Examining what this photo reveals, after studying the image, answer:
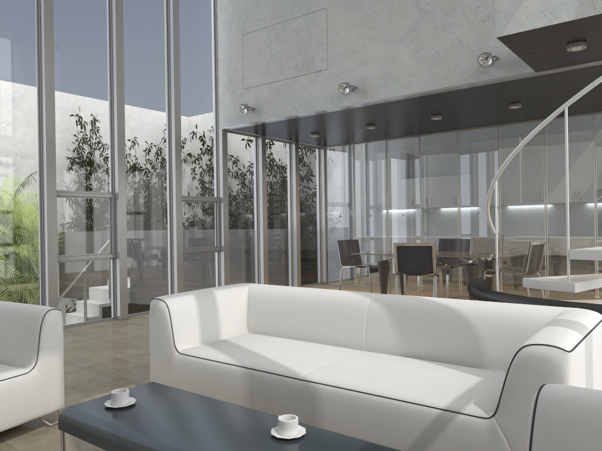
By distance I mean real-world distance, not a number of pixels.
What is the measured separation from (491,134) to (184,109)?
15.7 ft

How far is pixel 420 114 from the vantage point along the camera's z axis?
24.0ft

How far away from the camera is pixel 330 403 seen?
8.59 ft

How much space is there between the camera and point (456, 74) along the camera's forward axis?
5.79m

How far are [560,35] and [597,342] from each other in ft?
9.47

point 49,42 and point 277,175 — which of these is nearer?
point 49,42

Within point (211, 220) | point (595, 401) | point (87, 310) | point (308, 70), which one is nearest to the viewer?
point (595, 401)

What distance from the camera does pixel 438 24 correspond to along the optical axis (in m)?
5.92

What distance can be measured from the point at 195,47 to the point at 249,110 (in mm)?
1327

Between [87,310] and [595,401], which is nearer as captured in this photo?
[595,401]

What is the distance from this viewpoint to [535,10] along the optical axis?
412cm

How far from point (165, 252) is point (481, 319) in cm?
532

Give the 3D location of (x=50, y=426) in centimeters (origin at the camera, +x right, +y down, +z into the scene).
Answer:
(-148, 119, 309)

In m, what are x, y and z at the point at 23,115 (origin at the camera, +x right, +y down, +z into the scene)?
(-3.10, -1.23, 5.82)

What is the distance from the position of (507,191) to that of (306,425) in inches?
275

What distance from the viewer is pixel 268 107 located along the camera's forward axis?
24.6 feet

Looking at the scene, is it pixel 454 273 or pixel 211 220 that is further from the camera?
pixel 454 273

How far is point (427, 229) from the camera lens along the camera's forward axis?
893 centimetres

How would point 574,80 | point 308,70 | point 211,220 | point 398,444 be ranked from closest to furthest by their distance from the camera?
point 398,444 → point 574,80 → point 308,70 → point 211,220

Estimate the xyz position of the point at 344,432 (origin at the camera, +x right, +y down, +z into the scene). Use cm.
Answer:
(22, 102, 257)

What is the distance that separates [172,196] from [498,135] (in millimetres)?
5087

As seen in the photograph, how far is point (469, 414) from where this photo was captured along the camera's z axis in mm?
2212

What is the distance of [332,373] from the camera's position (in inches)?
109
